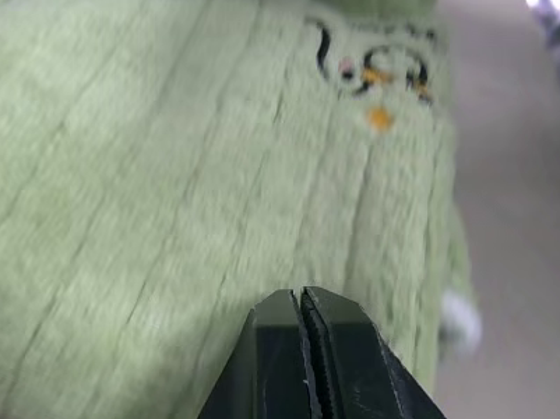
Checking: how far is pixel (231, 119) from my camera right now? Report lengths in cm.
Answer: About 12.4 cm from the camera.
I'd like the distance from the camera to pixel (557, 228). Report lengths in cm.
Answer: About 17.6 cm from the camera.
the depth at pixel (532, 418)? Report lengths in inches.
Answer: Pixel (532, 418) sits about 4.8 in away.
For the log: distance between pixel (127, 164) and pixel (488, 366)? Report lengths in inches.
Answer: 3.6 in or so.
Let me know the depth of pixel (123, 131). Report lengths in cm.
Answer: The camera is 11.1 cm from pixel (123, 131).
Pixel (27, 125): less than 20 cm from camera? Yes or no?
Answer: yes
